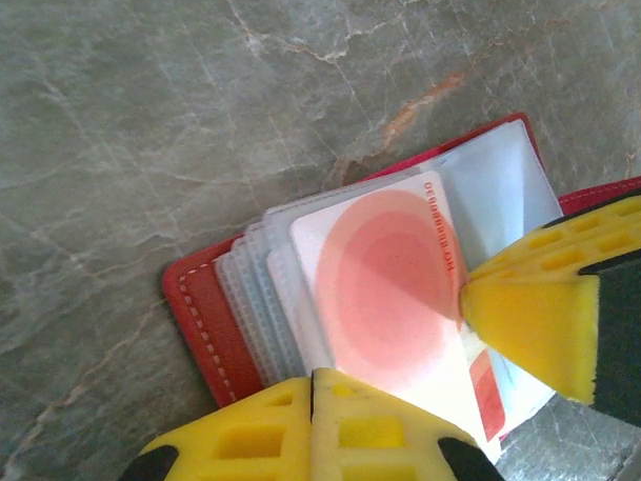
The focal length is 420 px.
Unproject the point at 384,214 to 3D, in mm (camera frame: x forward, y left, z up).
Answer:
(111, -17, 7)

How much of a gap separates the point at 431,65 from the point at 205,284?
4.53 inches

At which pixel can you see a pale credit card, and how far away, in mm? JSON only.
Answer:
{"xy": [387, 292], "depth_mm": 109}

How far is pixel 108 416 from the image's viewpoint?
82 millimetres

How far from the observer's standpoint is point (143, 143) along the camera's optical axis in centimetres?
9.1

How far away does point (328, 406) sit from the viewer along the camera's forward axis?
73 millimetres

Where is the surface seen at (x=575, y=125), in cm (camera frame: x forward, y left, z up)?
(21.2, -13.0, 5.9)

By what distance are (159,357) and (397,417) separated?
0.169 feet

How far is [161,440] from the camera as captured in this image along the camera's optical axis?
0.064 metres

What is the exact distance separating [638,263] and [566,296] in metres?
0.016

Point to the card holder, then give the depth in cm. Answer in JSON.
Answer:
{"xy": [198, 313], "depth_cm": 9.2}

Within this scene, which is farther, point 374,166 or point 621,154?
point 621,154

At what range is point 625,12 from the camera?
26.9cm

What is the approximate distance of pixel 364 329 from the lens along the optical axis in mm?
104

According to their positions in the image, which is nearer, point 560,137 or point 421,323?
point 421,323

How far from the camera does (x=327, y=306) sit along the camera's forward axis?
0.323 ft

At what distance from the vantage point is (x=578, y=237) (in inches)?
4.69

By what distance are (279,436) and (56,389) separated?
0.044 meters

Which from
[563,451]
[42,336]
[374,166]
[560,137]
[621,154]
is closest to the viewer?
[42,336]
